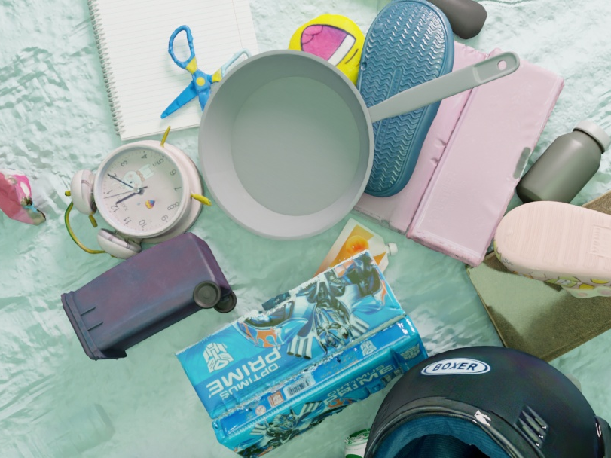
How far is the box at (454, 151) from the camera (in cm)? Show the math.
Edge pixels: (522, 60), (432, 248)
True size ≈ 23.3 cm
Size in the image = √((522 − 432)² + (248 − 60)²) = 208 px
Focal length ≈ 690 px
Depth = focal length × true size ÷ size in the image = 690 × 23.3 ÷ 208 = 77.3 cm
